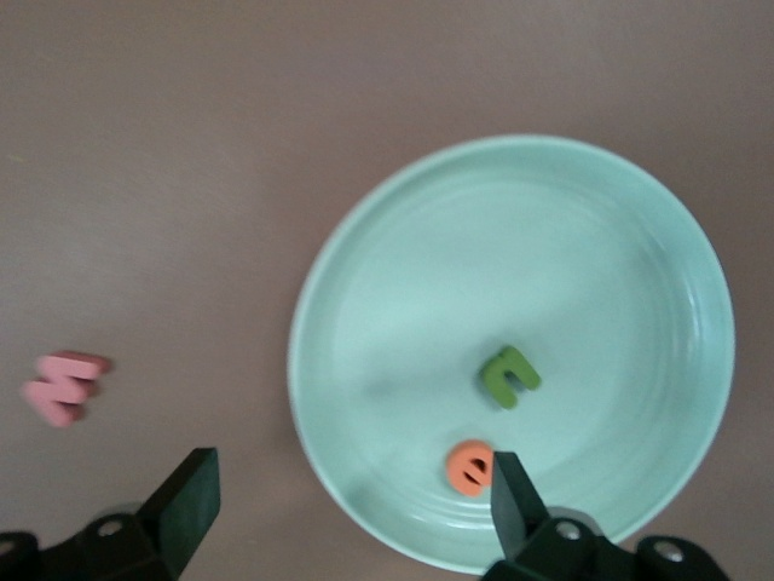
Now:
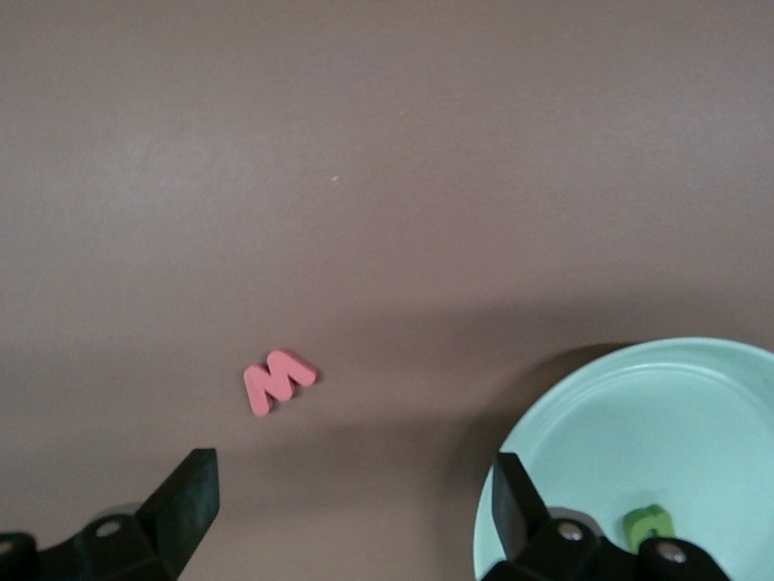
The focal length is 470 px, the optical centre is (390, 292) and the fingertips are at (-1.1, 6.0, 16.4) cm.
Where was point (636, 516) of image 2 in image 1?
[487, 364]
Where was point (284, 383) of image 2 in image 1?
[72, 386]
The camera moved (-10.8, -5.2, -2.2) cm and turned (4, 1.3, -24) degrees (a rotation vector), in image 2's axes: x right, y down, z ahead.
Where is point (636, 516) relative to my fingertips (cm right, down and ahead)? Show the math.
Same point in image 1: (487, 364)
Lens distortion: small
Without the rotation = (487, 364) rotated by (-4, -1.3, 24) degrees = (433, 428)
Parallax in x = 433 - 636 = -203 px
Pixels from centre = 433 - 390 = 43 px
Depth = (focal length * move right - pixels from centre * move ahead) / parallax = (470 * (-10.8) - 43 * (-2.2)) / (-203) = (-5076 - (-94.6)) / (-203) = -4981.4 / (-203) = 24.5 cm
Right of the camera ~ 13.0 cm
Down from the camera ~ 11.9 cm
Offset = (right, down, depth) - fingertips = (13.0, 11.9, 24.5) - (-1.1, 6.0, 16.4) = (14.1, 5.9, 8.1) cm
If I closed now, would that point be between the fingertips? no
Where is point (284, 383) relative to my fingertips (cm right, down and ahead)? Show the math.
Same point in image 1: (72, 386)
Lens distortion: small
Without the rotation = (72, 386) rotated by (-4, -1.3, 24) degrees = (36, 277)
Parallax in x = 36 - 284 = -248 px
Pixels from centre = 36 - 390 = -354 px
Depth = (focal length * move right - pixels from centre * move ahead) / parallax = (470 * (-10.8) - (-354) * (-2.2)) / (-248) = (-5076 - 778.8) / (-248) = -5854.8 / (-248) = 23.6 cm
Right of the camera = (x - centre x) * depth / focal length = (284 - 390) * 23.6 / 470 = -5.3 cm
Down from the camera = (y - centre y) * depth / focal length = (383 - 292) * 23.6 / 470 = 4.6 cm
Offset = (right, down, depth) - fingertips = (-5.3, 4.6, 23.6) - (-1.1, 6.0, 16.4) = (-4.2, -1.4, 7.2) cm
If I closed now, would that point be between the fingertips? no
